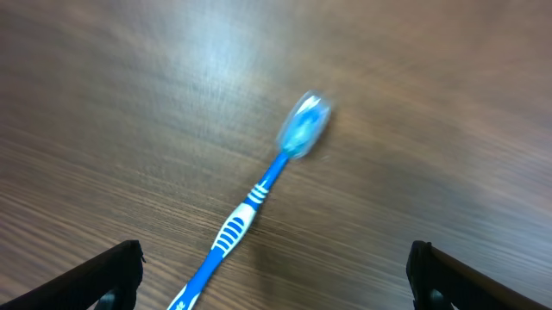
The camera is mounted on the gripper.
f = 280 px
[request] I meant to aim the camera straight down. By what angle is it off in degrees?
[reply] 10
